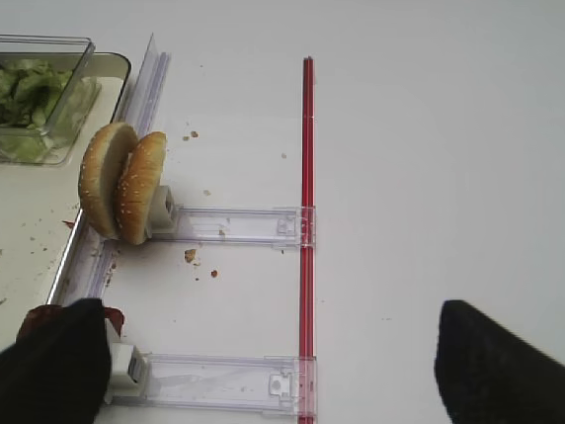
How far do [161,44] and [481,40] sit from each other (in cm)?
37.2

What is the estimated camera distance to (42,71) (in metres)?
0.461

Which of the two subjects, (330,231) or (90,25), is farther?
(90,25)

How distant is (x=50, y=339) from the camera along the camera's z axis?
9.3cm

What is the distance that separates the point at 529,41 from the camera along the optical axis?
1.841ft

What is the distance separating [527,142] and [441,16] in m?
0.218

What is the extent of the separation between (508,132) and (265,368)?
32.6 cm

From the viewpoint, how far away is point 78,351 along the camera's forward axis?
102 mm

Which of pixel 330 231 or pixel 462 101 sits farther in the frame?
pixel 462 101

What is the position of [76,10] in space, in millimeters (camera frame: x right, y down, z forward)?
(-259, -254, 603)

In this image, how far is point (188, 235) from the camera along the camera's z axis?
1.324 ft

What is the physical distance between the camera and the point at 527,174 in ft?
1.453

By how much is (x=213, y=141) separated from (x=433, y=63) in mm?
263

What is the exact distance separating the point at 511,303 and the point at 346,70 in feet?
0.971

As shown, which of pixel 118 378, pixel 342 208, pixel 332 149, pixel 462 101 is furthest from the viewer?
pixel 462 101

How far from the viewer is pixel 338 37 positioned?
1.871ft

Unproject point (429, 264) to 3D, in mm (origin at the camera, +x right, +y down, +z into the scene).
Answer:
(117, 42, 388)

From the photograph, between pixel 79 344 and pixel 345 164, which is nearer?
pixel 79 344

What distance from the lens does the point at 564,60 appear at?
1.770ft

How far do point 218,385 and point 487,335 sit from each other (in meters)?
0.266

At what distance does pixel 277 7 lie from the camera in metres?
0.608

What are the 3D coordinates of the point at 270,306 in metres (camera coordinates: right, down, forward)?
(-0.009, 0.072, 0.366)

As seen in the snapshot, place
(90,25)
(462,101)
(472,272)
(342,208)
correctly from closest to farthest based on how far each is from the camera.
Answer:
(472,272)
(342,208)
(462,101)
(90,25)
